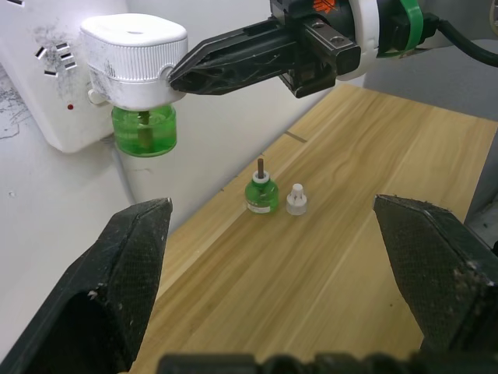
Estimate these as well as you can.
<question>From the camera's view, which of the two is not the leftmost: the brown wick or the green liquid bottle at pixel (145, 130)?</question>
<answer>the brown wick</answer>
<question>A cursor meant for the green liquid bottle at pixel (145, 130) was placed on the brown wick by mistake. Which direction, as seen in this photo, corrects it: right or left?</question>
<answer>left</answer>
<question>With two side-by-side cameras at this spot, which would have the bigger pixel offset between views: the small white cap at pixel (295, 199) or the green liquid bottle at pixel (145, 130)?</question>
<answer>the green liquid bottle</answer>
